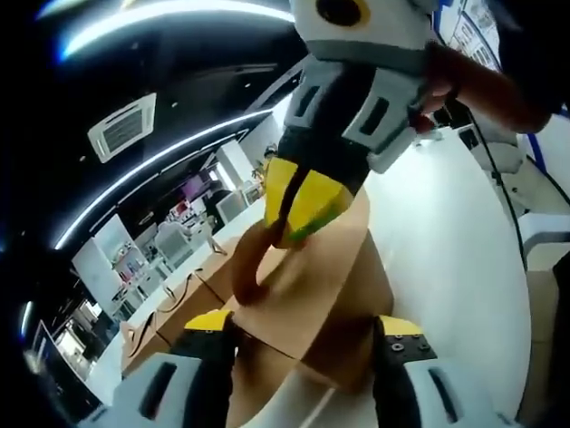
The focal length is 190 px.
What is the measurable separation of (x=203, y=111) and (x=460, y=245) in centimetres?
393.6

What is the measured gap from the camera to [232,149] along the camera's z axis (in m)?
5.442

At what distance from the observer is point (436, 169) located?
304mm

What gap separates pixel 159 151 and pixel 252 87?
2.268 meters

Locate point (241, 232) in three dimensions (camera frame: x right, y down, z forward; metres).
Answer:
(-0.167, 0.070, 0.719)

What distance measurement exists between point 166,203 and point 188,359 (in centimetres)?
610.5

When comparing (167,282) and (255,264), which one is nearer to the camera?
(255,264)

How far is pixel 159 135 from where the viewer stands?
2.638m

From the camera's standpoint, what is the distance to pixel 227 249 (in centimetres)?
26.2

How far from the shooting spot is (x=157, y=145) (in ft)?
9.394

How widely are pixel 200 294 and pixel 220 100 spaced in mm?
3851

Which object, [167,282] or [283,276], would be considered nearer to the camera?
[283,276]

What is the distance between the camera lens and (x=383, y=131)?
0.078 meters

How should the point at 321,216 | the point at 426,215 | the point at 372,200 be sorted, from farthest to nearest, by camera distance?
the point at 372,200, the point at 426,215, the point at 321,216

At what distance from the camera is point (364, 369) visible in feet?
0.296

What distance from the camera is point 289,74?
130.63 inches

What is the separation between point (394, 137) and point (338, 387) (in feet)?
0.476

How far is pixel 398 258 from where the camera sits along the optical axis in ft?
0.603

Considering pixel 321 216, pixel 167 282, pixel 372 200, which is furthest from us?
pixel 167 282

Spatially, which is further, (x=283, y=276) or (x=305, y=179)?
(x=283, y=276)

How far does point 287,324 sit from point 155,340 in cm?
20.0

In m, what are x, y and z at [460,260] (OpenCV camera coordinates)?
(0.170, 0.041, 0.122)

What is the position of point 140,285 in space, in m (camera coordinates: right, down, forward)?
(-2.249, 1.010, 2.165)
